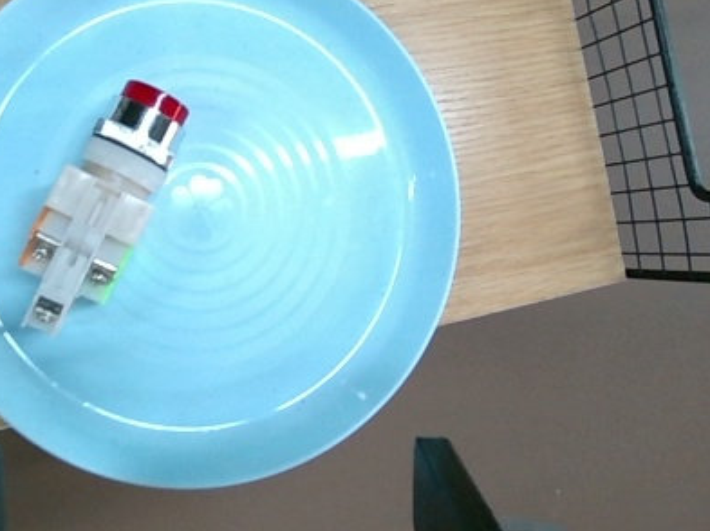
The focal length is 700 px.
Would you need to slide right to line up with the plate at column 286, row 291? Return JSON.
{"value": true}
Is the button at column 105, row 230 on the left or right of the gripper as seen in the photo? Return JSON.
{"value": "left"}
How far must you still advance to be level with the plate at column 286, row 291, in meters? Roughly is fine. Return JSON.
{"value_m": 0.09}
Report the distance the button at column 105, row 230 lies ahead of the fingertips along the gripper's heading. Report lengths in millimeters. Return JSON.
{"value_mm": 47}
